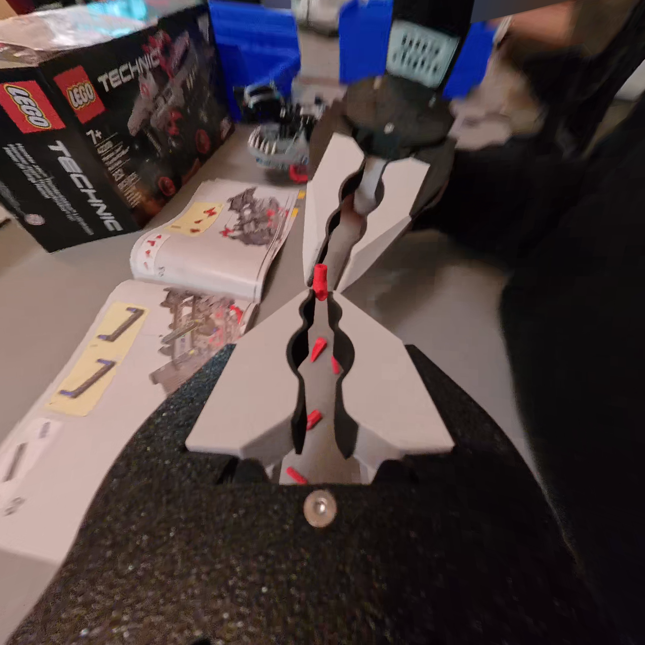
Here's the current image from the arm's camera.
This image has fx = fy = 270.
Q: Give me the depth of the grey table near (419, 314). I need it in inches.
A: 10.3
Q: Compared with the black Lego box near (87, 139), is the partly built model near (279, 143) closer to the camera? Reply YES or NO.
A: NO
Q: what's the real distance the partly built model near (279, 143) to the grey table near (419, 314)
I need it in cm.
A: 26.3
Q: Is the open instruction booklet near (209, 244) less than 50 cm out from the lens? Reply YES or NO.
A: YES
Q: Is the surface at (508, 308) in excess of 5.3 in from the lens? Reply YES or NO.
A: YES
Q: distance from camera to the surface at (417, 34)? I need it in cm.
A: 15.8
